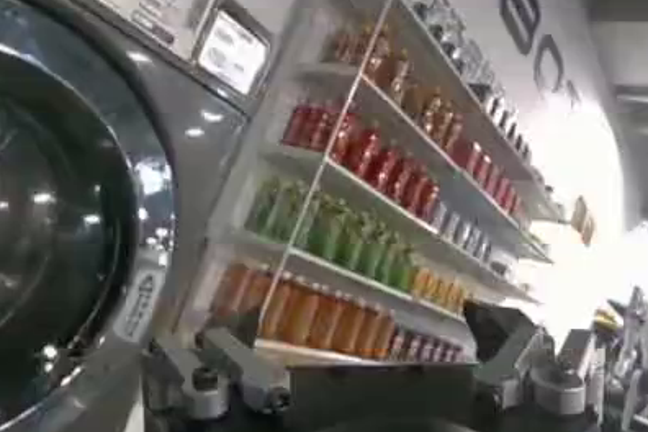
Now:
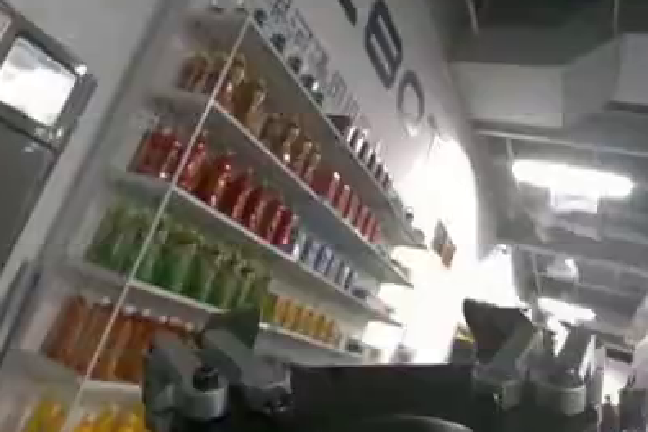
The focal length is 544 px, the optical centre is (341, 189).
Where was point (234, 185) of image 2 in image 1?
[379, 157]
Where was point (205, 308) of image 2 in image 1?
[353, 277]
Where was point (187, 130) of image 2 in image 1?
[336, 103]
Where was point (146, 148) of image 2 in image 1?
[297, 121]
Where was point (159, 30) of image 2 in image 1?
[305, 7]
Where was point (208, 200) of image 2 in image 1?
[357, 172]
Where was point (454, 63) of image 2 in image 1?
[596, 23]
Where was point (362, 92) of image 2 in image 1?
[497, 59]
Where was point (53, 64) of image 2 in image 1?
[246, 35]
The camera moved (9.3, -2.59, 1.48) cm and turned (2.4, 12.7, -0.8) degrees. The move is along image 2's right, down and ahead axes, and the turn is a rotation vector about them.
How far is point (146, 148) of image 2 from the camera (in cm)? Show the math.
Match in image 1: (297, 121)
Lens distortion: small
Corrected for the turn = (297, 121) rotated by (-2.4, -12.7, 0.8) degrees = (173, 140)
Parallax in x = 173 - 146 = 27 px
Pixels from centre = 173 - 341 = -168 px
Depth = (focal length * move right - pixels from centre * move ahead) / parallax = (544 * 9.3 - (-168) * 1.48) / 27 = (5059.2 - (-248.64)) / 27 = 5307.84 / 27 = 196.6 cm
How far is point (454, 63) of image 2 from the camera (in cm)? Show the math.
Match in image 1: (596, 23)
Lens distortion: small
Corrected for the turn = (596, 23) rotated by (-2.4, -12.7, 0.8) degrees = (461, 61)
Parallax in x = 461 - 454 = 7 px, too small to triangulate
Depth by eye ≈ 524.3 cm
